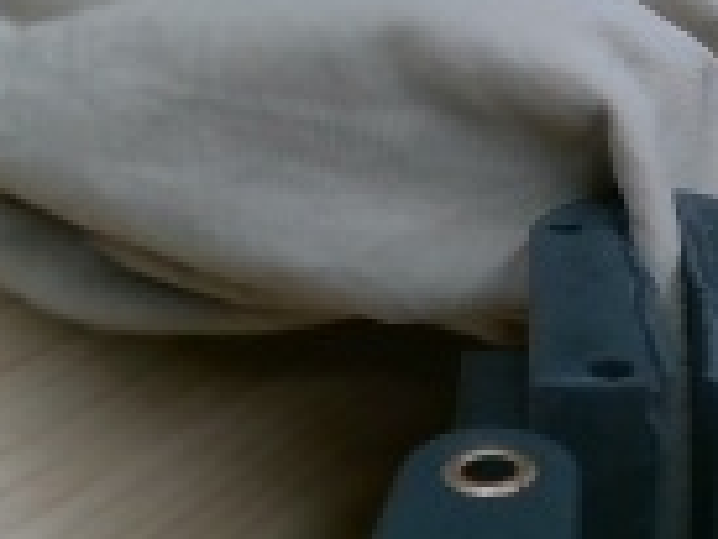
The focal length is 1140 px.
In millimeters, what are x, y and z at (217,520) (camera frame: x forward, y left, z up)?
(206, 23, -44)

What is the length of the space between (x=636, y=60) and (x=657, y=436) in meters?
0.059

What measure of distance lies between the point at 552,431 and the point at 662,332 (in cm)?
1.9

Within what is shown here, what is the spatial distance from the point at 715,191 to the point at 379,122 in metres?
0.039

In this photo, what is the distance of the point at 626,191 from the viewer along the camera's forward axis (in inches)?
4.27

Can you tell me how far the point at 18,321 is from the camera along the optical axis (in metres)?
0.231

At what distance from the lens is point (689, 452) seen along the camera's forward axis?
8.7 centimetres

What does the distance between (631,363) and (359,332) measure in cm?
15.5

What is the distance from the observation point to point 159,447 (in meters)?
0.215

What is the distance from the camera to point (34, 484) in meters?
0.209

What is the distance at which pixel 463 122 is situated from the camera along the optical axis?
0.415 ft

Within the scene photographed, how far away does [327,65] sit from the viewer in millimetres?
133

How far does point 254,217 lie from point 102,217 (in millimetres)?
24

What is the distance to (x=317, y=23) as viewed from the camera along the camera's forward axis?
13.4 cm

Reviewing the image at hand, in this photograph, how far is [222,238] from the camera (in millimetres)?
142

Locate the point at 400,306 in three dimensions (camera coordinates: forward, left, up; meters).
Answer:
(0.130, -0.005, -0.004)

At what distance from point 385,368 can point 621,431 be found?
0.151 m

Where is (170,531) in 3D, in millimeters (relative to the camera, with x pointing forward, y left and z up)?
(204, 31, -45)
